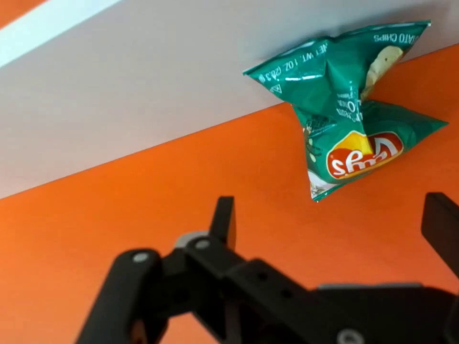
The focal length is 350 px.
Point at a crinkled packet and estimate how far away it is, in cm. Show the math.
Position in the image: (361, 130)
Endpoints: (331, 37), (396, 156)
Size in the image = sqrt((396 - 331)**2 + (156 - 37)**2) = 136 px
Physical size ~ 9.6 cm
Distance = focal length * physical size / size in the image = 350 * 9.6 / 136 = 24.7 cm
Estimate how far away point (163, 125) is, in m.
0.358
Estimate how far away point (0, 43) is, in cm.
22.3
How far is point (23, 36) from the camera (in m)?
0.215
